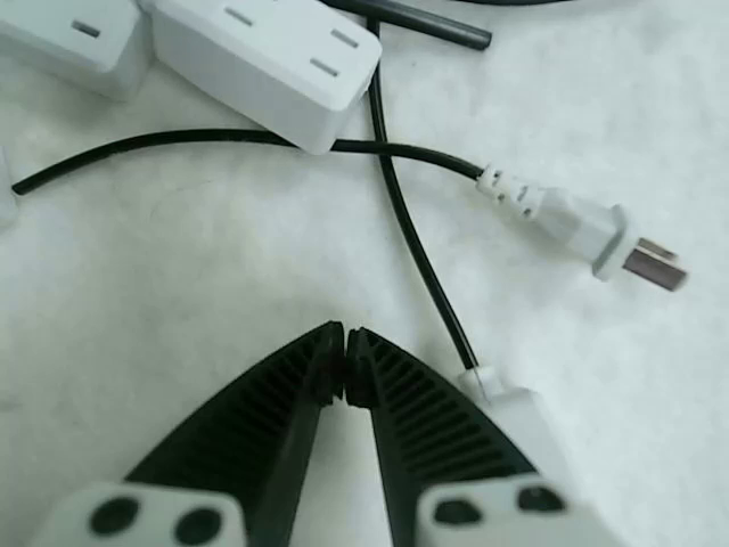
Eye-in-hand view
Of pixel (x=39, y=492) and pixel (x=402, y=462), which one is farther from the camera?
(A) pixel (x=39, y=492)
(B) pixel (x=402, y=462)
(A)
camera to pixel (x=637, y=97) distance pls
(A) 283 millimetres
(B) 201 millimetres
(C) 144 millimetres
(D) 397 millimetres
(C)
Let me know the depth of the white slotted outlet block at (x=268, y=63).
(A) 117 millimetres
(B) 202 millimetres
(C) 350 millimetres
(A)
